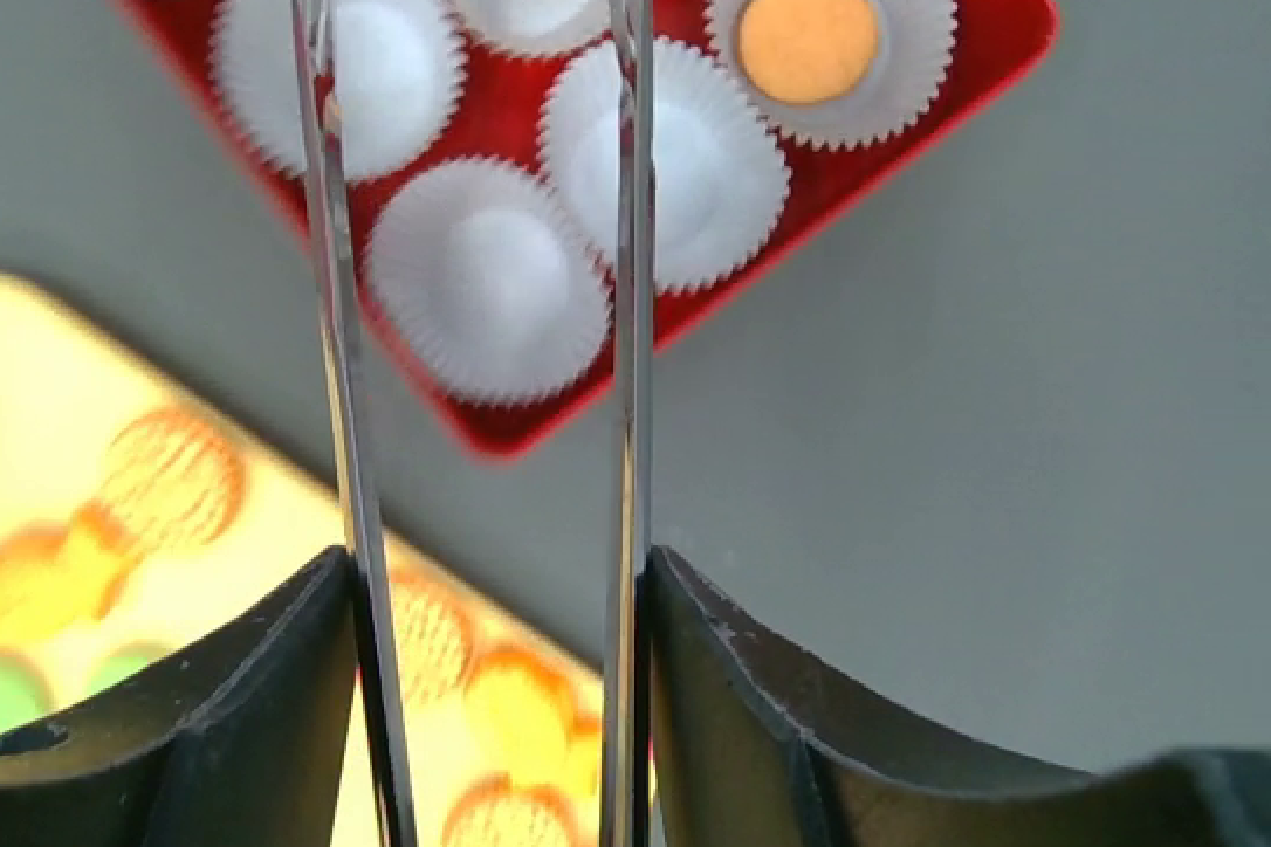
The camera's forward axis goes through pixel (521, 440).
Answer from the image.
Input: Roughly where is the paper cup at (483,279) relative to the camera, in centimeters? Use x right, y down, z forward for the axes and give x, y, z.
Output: [-1.2, -5.2, 29.7]
